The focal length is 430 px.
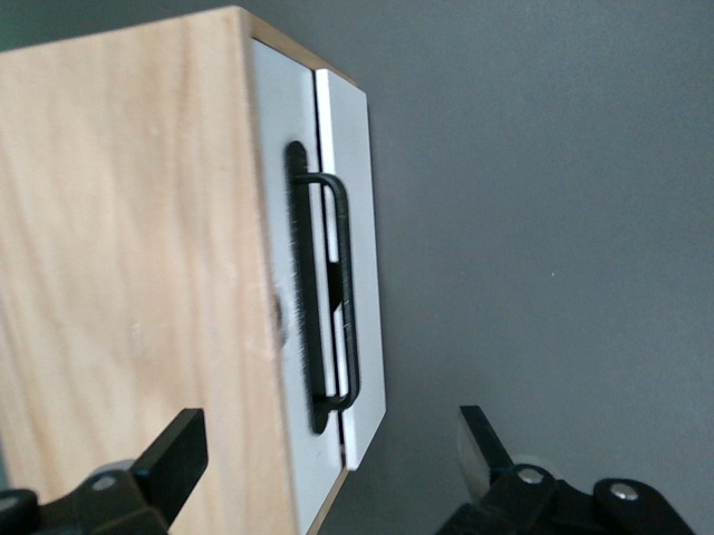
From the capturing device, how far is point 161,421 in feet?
0.962

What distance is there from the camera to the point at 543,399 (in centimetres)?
42.1

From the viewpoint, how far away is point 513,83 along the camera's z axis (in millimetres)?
374

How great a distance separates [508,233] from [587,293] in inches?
3.52

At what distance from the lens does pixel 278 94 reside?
26.0 centimetres

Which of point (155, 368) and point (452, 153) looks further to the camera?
point (452, 153)

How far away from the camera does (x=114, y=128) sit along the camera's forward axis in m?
0.254

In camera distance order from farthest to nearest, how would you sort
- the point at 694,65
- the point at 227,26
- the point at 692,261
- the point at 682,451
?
the point at 682,451
the point at 692,261
the point at 694,65
the point at 227,26

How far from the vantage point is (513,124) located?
0.381 meters

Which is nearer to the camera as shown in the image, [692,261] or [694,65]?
[694,65]

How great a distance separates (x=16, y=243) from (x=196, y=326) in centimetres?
15.4

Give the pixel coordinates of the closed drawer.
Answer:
(355, 256)

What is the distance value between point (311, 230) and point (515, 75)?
23.2 centimetres

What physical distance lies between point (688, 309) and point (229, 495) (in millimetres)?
398

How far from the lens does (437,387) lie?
45.1 centimetres

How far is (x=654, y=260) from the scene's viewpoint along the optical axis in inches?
14.57

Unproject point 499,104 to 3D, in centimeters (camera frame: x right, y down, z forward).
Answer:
(12.3, -14.9, 38.1)

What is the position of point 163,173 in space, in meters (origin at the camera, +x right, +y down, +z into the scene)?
(-0.114, -0.057, 0.249)
